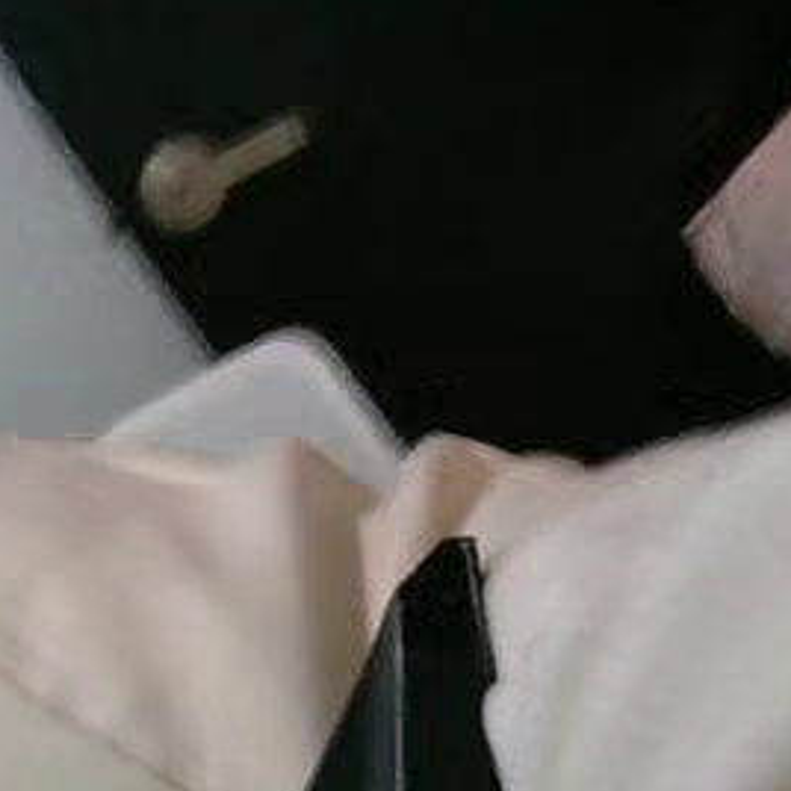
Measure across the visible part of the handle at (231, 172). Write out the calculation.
Actual size: about 12.5 cm
Opposite edges: (136, 194), (286, 160)
Apparent size = sqrt((286 - 136)^2 + (194 - 160)^2) = 154 px
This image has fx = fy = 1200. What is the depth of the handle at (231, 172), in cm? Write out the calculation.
Depth = focal length * actual size / apparent size = 1200 * 12.5 / 154 = 97.4 cm
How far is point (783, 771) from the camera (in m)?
0.064
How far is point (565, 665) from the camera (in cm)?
7.7
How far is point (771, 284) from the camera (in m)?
0.860
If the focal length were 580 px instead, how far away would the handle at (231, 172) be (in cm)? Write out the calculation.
Depth = focal length * actual size / apparent size = 580 * 12.5 / 154 = 47.1 cm
